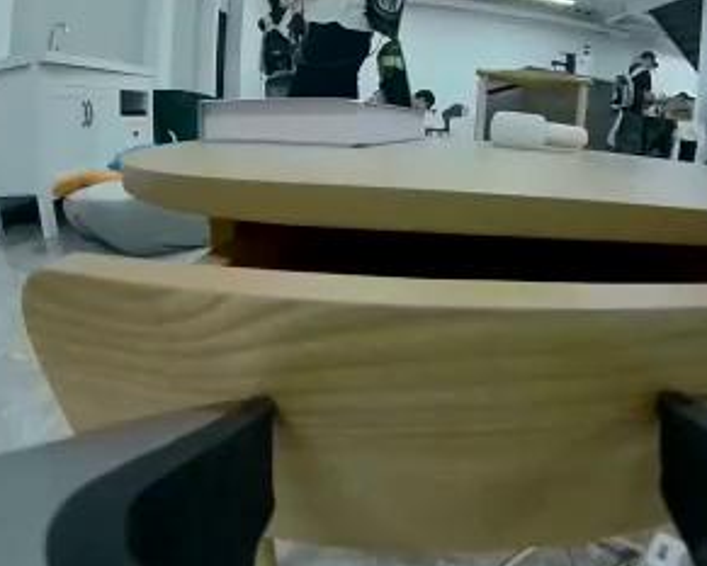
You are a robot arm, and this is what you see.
distance camera to the spot at (300, 185) - 0.13 metres
distance camera to the spot at (671, 1) - 2.73 metres
distance camera to the spot at (397, 207) - 0.12 metres
distance camera to the spot at (572, 338) - 0.10 metres
distance camera to the spot at (178, 246) - 1.42 metres
